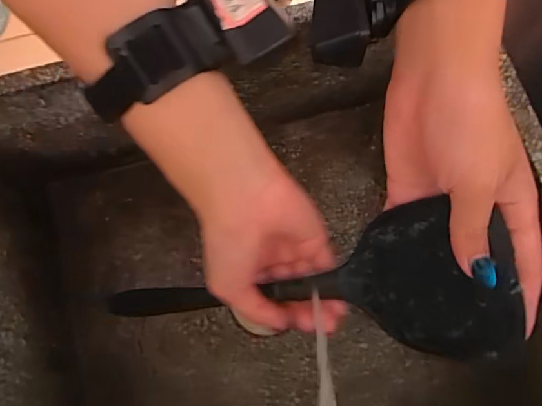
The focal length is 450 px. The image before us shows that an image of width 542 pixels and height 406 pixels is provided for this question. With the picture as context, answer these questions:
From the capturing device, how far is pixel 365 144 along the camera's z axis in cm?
57.6

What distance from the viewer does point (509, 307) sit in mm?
236

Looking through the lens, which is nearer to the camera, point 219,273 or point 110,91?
point 110,91

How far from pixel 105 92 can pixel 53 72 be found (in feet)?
0.574

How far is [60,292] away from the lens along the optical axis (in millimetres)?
516

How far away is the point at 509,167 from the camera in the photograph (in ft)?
0.709

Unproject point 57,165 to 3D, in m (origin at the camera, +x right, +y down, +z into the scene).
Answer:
(-0.245, -0.043, 0.518)

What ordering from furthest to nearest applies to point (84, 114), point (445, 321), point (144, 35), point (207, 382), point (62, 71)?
1. point (207, 382)
2. point (84, 114)
3. point (62, 71)
4. point (445, 321)
5. point (144, 35)

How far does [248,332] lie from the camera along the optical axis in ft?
1.667

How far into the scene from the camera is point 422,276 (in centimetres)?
26.8

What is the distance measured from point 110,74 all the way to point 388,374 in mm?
427

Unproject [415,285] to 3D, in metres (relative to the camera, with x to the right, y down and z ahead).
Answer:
(0.087, 0.049, 0.271)

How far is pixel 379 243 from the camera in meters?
0.284

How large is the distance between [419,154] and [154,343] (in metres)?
0.386

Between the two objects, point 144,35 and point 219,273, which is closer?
point 144,35

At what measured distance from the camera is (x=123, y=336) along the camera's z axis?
0.502m

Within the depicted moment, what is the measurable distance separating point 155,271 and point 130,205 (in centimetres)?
8.7

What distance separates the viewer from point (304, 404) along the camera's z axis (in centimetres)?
48.4

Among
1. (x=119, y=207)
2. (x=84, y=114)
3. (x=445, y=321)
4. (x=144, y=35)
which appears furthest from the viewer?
(x=119, y=207)

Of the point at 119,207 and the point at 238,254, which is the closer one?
the point at 238,254

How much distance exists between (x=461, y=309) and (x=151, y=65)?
209 millimetres

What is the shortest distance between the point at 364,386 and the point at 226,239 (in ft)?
1.061

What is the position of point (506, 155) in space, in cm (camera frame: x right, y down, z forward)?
(11.2, -2.2, 21.4)
